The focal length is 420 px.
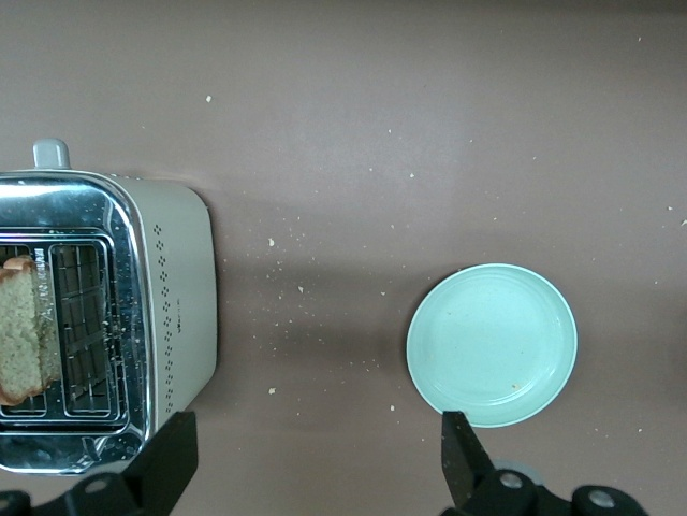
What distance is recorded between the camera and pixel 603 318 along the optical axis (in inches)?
19.67

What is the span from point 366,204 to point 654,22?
0.37 metres

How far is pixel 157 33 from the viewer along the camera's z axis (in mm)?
461

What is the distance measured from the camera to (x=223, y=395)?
519 mm

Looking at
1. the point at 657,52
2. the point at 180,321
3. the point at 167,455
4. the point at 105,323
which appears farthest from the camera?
the point at 657,52

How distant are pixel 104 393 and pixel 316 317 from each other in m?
0.23

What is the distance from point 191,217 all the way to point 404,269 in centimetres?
24.3

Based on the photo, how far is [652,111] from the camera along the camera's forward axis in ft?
1.53

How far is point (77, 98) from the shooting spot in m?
0.47

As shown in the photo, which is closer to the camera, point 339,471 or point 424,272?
point 424,272

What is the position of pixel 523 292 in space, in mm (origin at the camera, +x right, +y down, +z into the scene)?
(208, 35, 488)

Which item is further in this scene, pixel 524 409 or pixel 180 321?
pixel 524 409

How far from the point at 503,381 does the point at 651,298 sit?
0.661 ft

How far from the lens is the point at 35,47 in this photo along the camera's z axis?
0.47 meters

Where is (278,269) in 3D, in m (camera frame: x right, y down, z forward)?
(-0.081, 0.008, 0.496)

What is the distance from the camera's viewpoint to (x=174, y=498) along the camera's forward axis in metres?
0.13

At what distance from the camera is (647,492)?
0.53 m

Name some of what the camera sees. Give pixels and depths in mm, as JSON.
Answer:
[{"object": "shiny metal toaster", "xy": [178, 323], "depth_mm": 378}]
